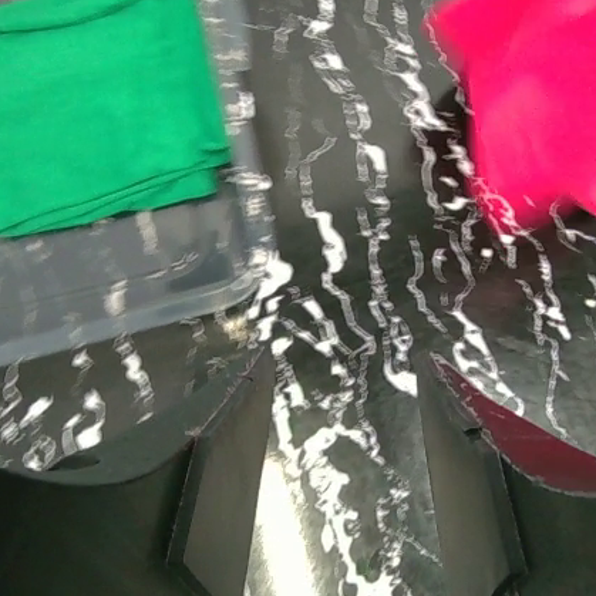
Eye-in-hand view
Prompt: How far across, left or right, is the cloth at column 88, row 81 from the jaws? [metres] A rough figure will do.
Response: Laterally, the cloth at column 88, row 81 lies away from the gripper tips by 0.22 metres left.

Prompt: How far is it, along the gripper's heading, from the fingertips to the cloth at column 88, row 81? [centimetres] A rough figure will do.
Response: Looking down the gripper's axis, the fingertips are behind the cloth at column 88, row 81 by 35 centimetres.

